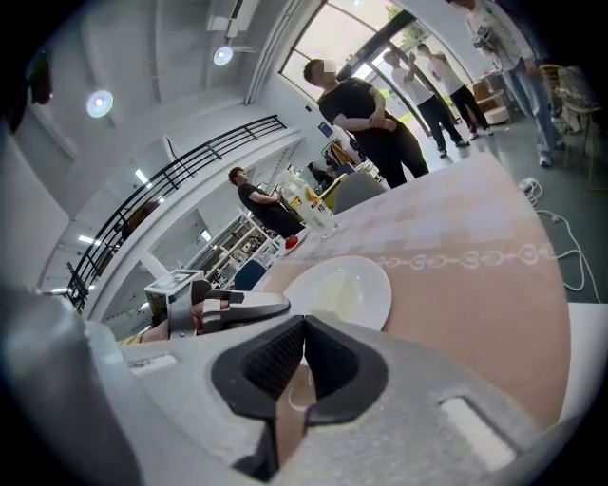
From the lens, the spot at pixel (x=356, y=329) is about 7.5 centimetres away.
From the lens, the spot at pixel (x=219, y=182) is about 276.8 centimetres away.
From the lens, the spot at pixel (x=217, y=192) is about 299.4 centimetres away.
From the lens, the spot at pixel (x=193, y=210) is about 254.1 centimetres away.
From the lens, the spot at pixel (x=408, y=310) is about 9.9 centimetres away.
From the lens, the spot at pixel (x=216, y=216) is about 371.1 centimetres away.
